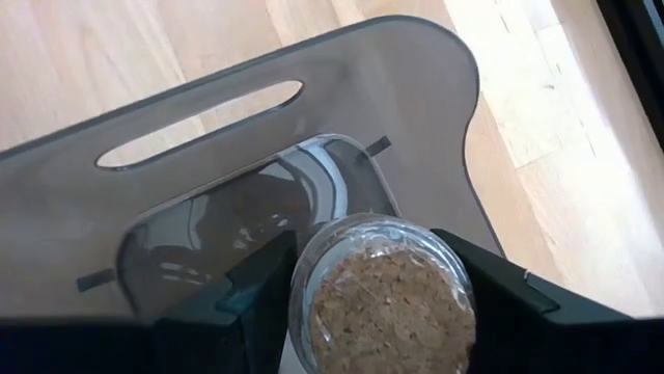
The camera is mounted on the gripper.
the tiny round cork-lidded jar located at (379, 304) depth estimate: 7cm
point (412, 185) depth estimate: 17cm
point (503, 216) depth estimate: 18cm
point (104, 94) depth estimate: 14cm
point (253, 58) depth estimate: 16cm
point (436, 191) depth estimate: 17cm
